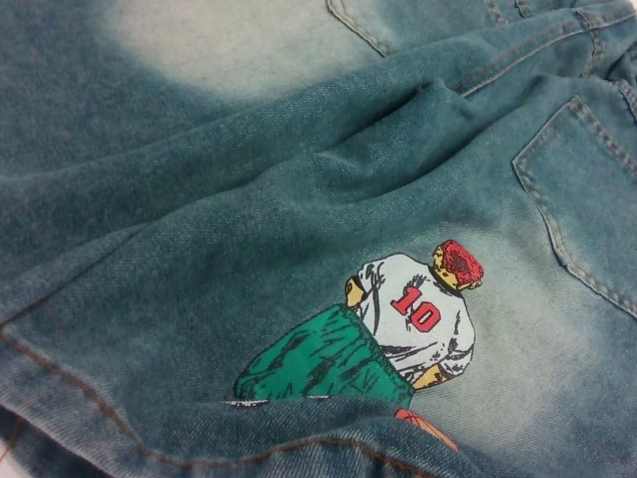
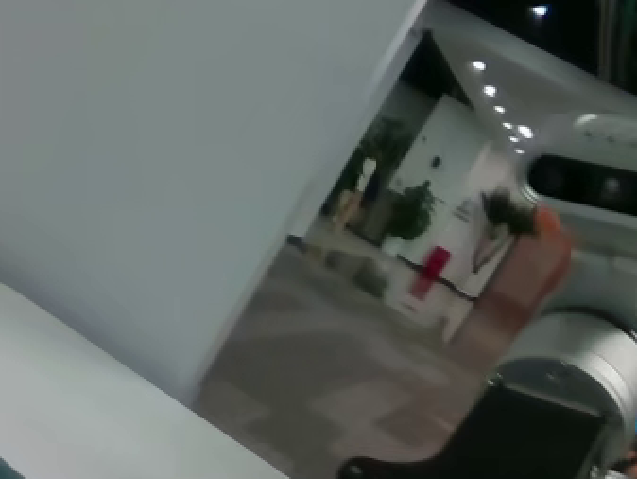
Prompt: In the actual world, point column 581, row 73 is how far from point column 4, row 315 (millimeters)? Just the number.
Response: 4525

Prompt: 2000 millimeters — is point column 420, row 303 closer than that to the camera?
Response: no

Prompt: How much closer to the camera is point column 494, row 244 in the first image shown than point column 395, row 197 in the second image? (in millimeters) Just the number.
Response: 4820

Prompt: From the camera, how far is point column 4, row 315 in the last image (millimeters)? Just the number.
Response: 836

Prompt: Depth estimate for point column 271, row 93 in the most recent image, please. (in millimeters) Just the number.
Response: 901

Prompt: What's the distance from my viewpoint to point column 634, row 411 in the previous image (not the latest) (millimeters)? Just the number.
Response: 285

